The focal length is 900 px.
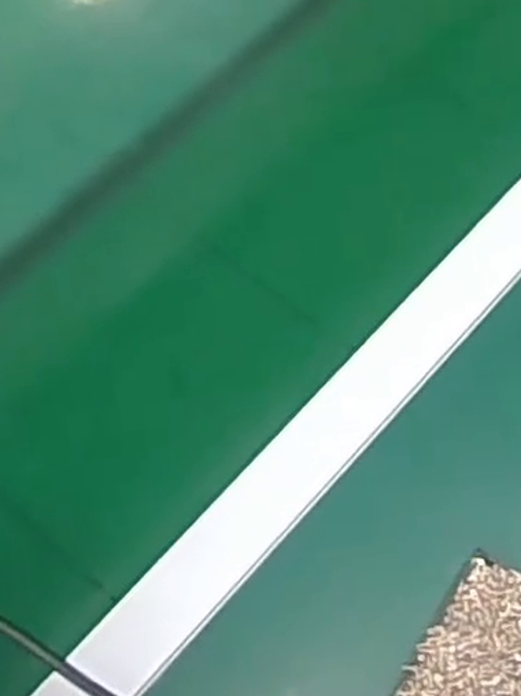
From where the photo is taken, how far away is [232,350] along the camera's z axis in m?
0.525

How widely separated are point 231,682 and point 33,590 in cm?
11.2

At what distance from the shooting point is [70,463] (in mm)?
514

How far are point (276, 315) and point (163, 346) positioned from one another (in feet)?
0.219

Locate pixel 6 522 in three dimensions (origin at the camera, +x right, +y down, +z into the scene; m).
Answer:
(-0.132, 0.093, 0.498)

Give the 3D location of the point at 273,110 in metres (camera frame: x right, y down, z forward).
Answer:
(0.011, -0.154, 0.599)

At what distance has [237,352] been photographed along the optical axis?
20.62 inches

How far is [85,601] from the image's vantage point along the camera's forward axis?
478mm

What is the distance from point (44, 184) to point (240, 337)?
197 mm

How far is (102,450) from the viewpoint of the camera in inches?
20.40

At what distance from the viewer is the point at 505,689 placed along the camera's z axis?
1.320 feet

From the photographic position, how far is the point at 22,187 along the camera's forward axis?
0.632m

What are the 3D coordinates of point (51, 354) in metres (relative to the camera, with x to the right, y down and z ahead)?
(-0.116, 0.005, 0.536)

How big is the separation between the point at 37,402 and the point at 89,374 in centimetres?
3.2

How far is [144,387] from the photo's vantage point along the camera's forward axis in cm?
52.7

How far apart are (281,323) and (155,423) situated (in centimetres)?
9.1

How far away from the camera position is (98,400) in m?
0.527
